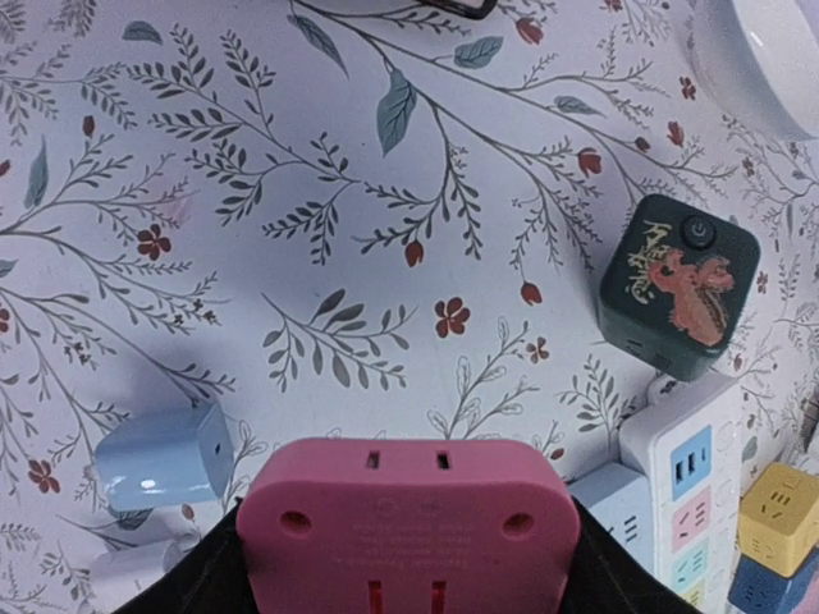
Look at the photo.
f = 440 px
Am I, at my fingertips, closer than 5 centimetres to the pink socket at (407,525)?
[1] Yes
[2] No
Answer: 1
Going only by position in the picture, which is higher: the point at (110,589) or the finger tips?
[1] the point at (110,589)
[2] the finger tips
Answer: 2
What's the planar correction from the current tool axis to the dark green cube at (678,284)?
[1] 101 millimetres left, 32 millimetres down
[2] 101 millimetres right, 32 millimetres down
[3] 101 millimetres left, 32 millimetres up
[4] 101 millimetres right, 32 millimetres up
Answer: 4
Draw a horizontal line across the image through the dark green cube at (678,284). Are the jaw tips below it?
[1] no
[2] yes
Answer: 2
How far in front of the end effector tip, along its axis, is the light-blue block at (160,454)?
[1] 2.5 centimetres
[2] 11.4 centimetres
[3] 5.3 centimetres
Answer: 1
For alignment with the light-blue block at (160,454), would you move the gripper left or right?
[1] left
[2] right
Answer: 1
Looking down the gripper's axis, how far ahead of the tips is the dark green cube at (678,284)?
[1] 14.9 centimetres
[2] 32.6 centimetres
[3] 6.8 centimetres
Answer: 3
